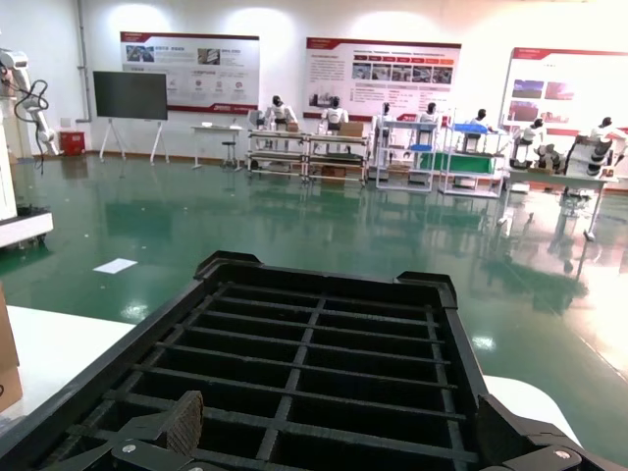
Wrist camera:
From the viewpoint of this photo, point (129, 157) is 6.97 m away.
From the look of it, point (107, 85) is 6.44 m from the camera.
Point (170, 22) and point (107, 85) sit about 1.53 m from each other.
Point (311, 177) has a depth from the camera of 6.13 m.
In this image, the depth of point (35, 244) is roughly 3.06 m.
The distance between the lens and point (481, 220) is 4.57 m.
Taking depth into account, point (35, 244) and point (311, 177) are 3.91 m apart.
Seen from the camera, point (221, 167) lies at a depth of 6.81 m.
